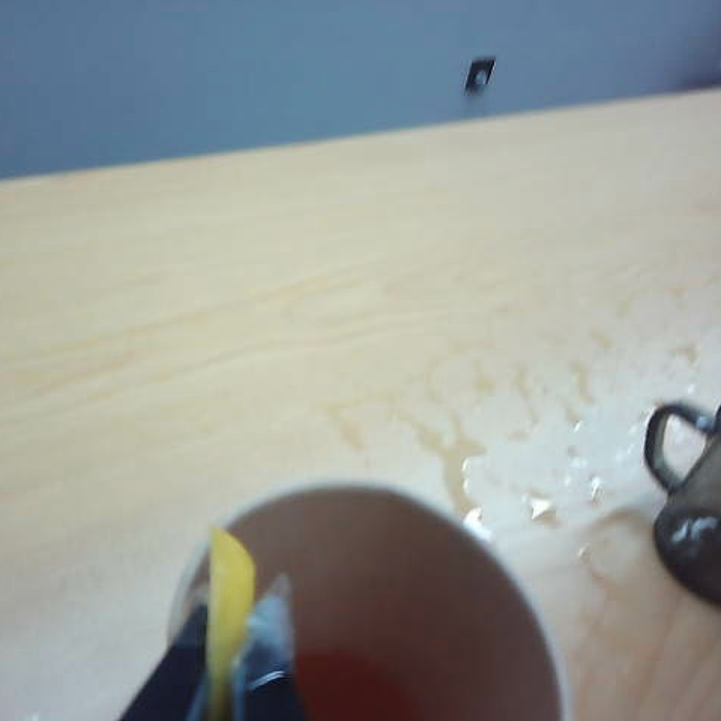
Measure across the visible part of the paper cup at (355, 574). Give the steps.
Actual size ≈ 7.1 cm
Opposite edges: (238, 513), (566, 685)
Apparent size = √((566 − 238)² + (685 − 513)²) = 370 px
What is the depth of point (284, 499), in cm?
15.3
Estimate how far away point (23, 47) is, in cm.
134.6
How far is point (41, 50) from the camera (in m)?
1.367
